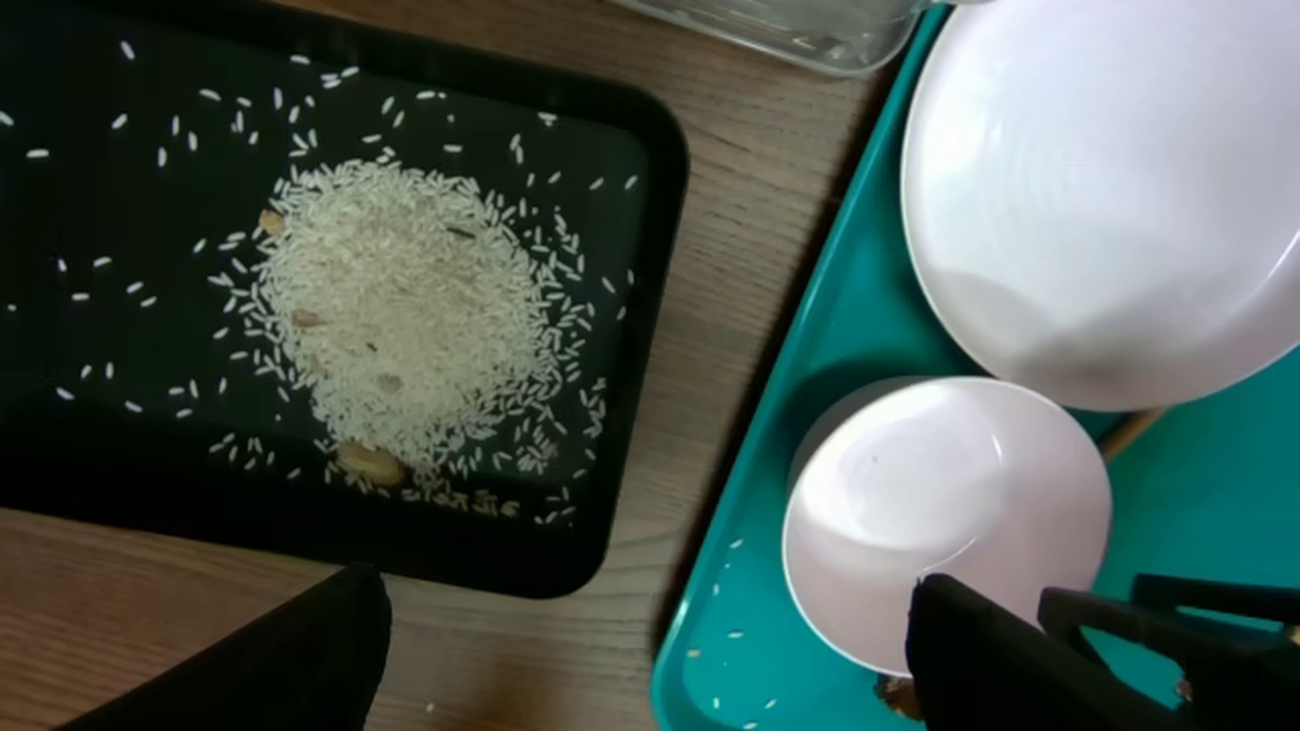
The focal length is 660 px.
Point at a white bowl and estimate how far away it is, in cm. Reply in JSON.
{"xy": [955, 486], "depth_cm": 27.9}
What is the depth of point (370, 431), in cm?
26.7
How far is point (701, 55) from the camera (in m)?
0.240
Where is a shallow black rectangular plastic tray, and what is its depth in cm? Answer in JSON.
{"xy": [110, 466], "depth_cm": 26.8}
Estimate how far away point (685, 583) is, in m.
0.294
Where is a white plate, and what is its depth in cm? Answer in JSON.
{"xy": [1103, 143], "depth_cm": 24.6}
